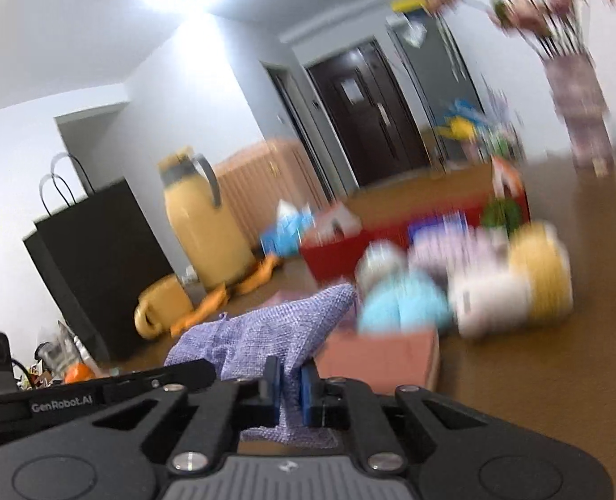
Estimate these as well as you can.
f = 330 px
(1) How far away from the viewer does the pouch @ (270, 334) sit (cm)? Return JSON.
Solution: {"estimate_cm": 14.2}
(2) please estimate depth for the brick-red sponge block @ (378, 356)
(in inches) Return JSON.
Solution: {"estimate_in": 9.5}
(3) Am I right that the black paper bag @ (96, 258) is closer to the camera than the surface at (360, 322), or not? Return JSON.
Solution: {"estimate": false}
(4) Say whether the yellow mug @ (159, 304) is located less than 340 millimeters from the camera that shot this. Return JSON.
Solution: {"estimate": false}
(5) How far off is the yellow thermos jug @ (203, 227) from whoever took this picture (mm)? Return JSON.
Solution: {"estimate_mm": 688}
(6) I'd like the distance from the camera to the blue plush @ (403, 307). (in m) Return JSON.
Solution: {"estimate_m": 0.289}
